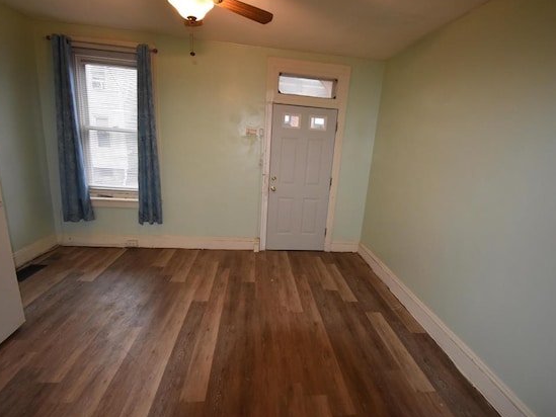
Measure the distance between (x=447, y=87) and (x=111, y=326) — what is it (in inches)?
129

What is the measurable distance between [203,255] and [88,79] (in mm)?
2373

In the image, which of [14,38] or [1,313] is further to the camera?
[14,38]

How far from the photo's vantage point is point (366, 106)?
10.7 feet

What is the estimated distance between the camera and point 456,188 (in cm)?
192

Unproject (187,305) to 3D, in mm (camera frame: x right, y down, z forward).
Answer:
(-787, 857, 2358)

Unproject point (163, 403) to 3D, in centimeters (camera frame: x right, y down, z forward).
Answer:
(-63, 108, 149)

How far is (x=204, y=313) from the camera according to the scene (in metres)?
2.25

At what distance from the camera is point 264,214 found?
3.48 m

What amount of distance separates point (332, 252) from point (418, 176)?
1.65m

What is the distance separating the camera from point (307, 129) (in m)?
3.26

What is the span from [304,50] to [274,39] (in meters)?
0.41

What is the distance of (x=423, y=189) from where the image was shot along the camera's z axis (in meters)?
2.30

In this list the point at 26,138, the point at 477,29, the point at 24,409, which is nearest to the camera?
the point at 24,409

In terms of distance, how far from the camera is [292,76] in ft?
10.6

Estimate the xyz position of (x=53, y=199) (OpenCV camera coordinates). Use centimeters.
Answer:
(-266, -10, 327)

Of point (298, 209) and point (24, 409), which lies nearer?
point (24, 409)

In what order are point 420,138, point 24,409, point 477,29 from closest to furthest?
point 24,409 → point 477,29 → point 420,138

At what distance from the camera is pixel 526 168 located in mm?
1399

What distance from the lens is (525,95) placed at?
1418mm

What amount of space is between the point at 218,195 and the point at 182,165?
560 mm

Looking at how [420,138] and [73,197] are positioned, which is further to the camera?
[73,197]

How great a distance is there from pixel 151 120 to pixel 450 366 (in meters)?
3.59
